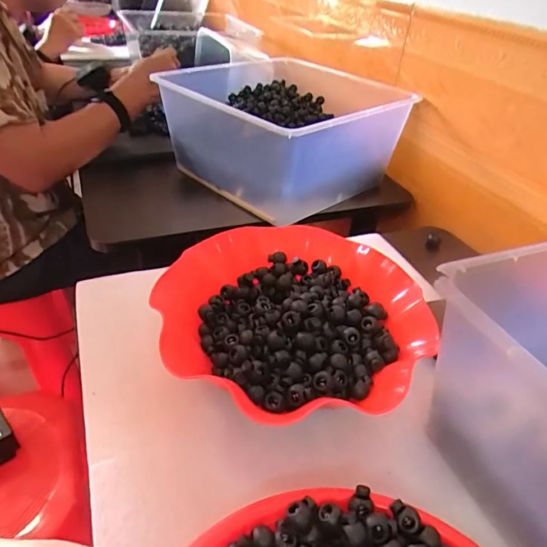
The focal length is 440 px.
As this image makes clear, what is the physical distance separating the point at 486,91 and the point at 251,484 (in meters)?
0.55

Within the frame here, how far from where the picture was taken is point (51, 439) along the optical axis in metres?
0.65

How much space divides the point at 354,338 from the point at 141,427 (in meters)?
0.18

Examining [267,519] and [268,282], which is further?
[268,282]

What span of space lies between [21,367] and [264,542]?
3.977ft

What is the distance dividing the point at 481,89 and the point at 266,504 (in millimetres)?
562

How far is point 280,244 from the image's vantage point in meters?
0.48

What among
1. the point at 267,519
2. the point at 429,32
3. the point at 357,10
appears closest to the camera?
the point at 267,519

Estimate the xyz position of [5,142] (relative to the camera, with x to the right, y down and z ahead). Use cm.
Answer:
(-37.4, -18.4, 62.1)

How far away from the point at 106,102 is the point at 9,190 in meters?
0.22

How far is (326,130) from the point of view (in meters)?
0.54

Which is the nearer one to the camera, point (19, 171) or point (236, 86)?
point (19, 171)

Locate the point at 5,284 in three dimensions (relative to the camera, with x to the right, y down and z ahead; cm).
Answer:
(-48.5, 2.1, 80.3)

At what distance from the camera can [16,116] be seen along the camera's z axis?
1.993ft

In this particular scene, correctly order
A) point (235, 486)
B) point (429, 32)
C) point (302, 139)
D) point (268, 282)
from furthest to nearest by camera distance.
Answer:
point (429, 32), point (302, 139), point (268, 282), point (235, 486)

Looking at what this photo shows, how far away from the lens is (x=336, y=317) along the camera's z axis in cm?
38.3

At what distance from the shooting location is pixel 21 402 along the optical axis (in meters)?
0.70

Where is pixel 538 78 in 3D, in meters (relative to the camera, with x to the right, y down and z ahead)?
(0.299, -0.220, 0.500)

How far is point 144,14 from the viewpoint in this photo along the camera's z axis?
1.19m

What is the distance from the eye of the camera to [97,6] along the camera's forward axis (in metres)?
1.73

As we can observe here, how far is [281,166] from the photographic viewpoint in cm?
56.6

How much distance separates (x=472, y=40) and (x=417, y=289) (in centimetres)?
39.5

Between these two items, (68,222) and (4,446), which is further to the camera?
(68,222)
